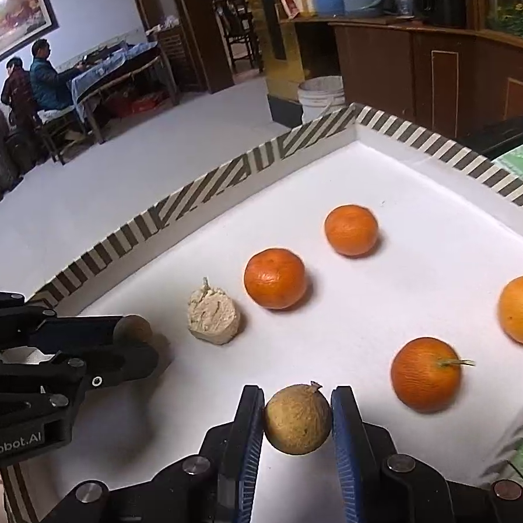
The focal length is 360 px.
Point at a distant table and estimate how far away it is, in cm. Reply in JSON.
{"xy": [112, 68], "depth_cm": 243.4}
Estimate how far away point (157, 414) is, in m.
0.165
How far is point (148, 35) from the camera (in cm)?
319.4
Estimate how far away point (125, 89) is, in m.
3.039
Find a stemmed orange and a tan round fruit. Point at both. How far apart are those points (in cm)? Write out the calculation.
Stemmed orange: pixel (427, 374), depth ≈ 13.3 cm
Tan round fruit: pixel (298, 419), depth ≈ 10.8 cm
Difference across the image ≈ 5.1 cm
Depth difference = 13.3 - 10.8 = 2.5 cm
Distance = √(difference across the image² + depth difference²) = √(5.1² + 2.5²) = 5.7 cm
